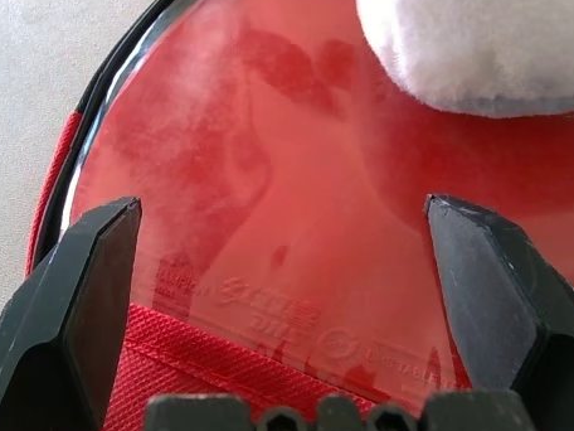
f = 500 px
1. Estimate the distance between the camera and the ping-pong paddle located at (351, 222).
Approximately 13.1 cm.
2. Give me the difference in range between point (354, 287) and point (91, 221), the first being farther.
Around 2.5 cm, I think.
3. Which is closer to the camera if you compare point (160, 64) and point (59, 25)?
Point (160, 64) is nearer the lens.
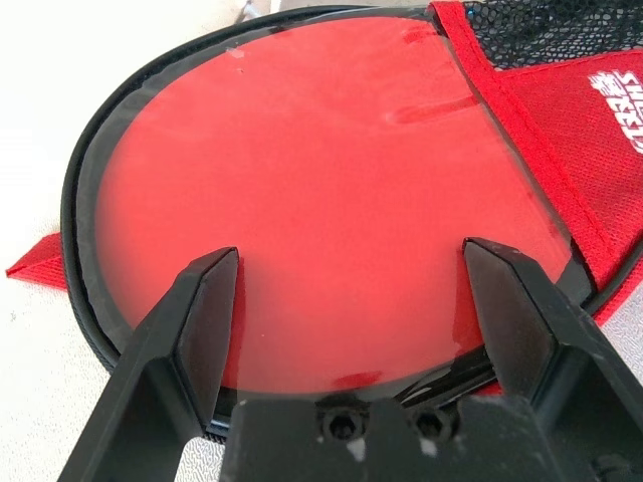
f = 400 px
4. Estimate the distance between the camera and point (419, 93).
Approximately 16.0 cm.
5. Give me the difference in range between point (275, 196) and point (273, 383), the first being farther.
Around 3.0 cm, I think.
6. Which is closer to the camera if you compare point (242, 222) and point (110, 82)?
Point (242, 222) is nearer the lens.
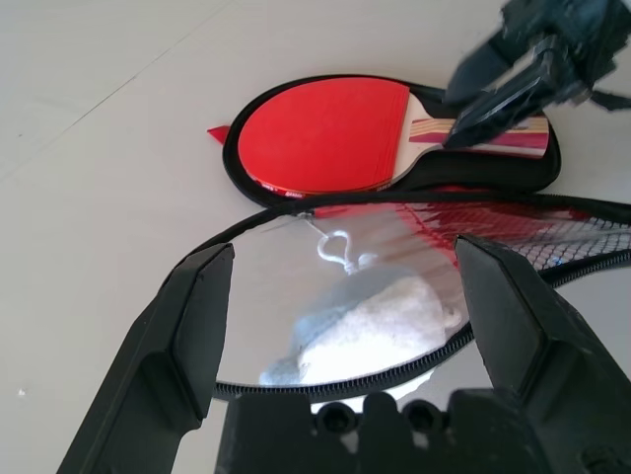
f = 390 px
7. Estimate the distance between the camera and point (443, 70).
Approximately 39.7 cm.
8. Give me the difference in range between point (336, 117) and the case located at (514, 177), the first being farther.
Around 6.5 cm, I think.
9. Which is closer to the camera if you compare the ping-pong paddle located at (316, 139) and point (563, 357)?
Point (563, 357) is nearer the lens.
